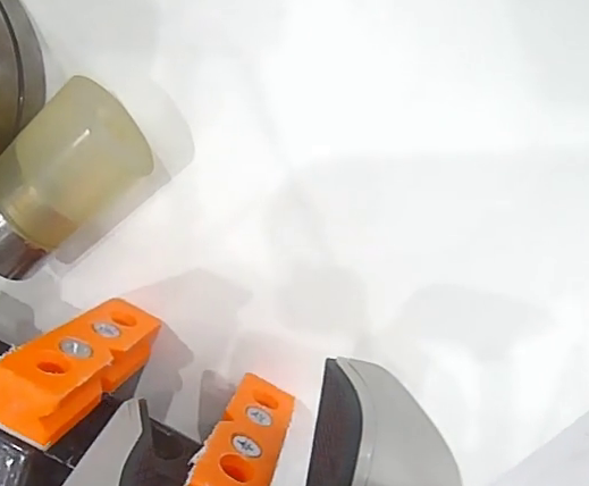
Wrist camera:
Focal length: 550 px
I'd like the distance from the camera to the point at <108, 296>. 154 millimeters
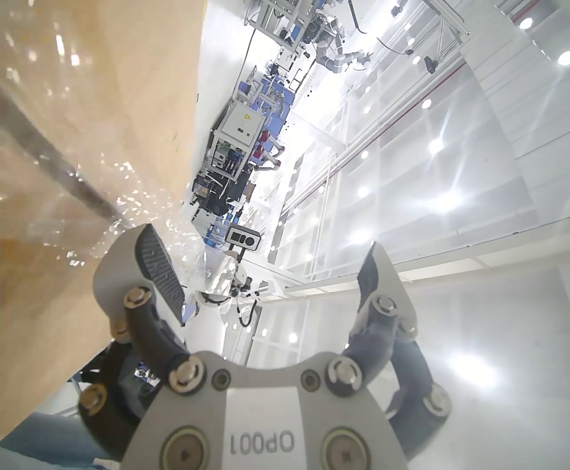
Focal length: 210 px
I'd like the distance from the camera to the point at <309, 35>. 3097 millimeters
